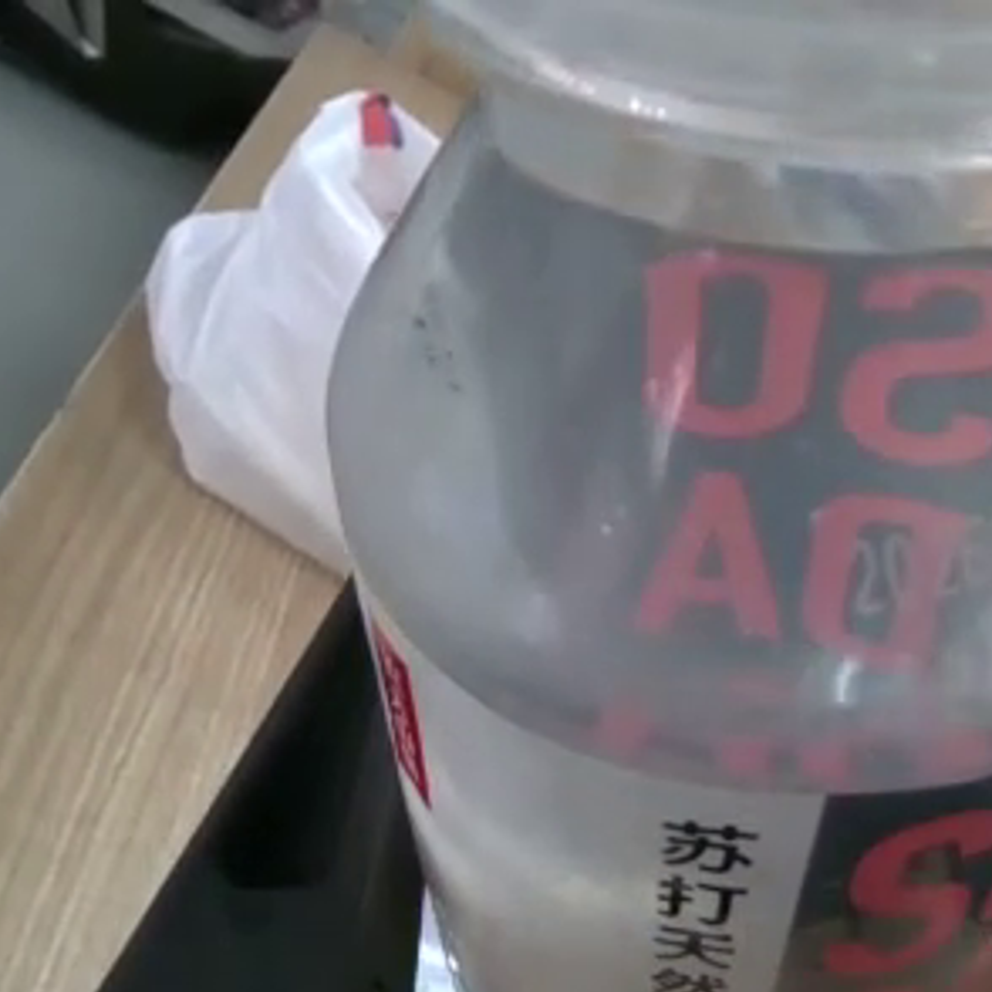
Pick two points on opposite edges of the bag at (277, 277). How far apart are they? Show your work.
Physical size ≈ 12.1 cm
Edges: (229, 504), (309, 127)
Size in pixels = √((309 − 229)² + (504 − 127)²) = 385 px
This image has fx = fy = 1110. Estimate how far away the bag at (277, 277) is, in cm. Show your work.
Depth = focal length × physical size / size in pixels = 1110 × 12.1 / 385 = 34.9 cm
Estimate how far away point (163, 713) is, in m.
0.30
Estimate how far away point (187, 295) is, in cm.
36.4
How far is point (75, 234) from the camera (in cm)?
151.9
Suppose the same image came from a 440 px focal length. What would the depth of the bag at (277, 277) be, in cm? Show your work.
Depth = focal length × physical size / size in pixels = 440 × 12.1 / 385 = 13.8 cm
